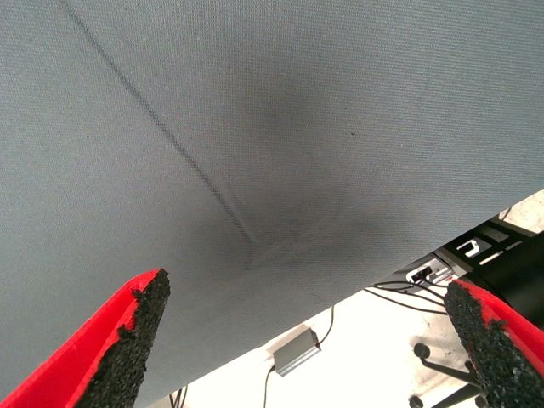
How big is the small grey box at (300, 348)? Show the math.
True span: about 21.6 cm
Edge pixels: (275, 366), (316, 337)
Span in pixels = sqrt((316 - 275)^2 + (366 - 337)^2) = 50 px
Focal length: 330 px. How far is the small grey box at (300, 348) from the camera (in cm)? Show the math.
Distance from the camera = focal length * true span / span in pixels = 330 * 21.6 / 50 = 142.6 cm
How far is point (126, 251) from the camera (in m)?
0.166
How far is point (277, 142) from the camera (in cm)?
15.3
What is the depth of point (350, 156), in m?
0.161
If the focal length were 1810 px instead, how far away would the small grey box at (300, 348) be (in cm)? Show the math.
Distance from the camera = focal length * true span / span in pixels = 1810 * 21.6 / 50 = 781.9 cm
